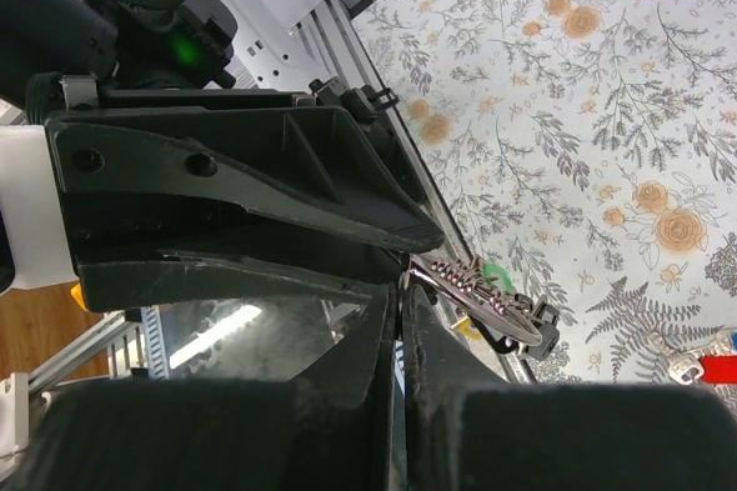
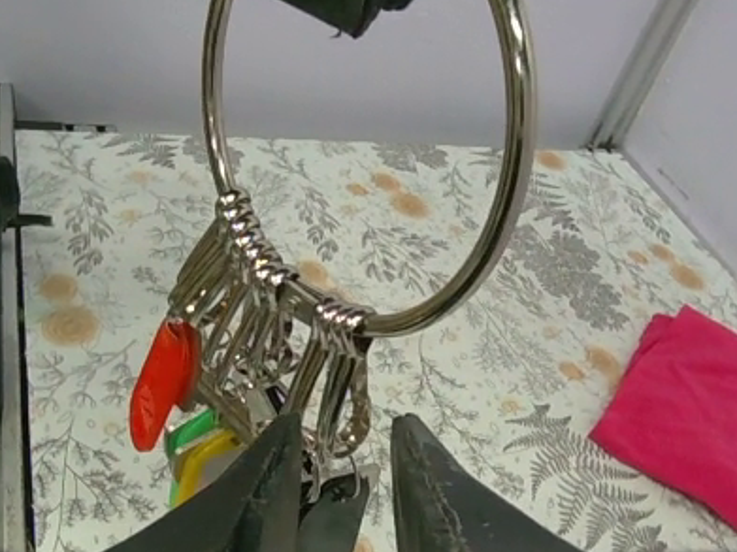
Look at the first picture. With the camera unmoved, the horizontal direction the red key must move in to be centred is left.
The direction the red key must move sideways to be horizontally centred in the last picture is right.
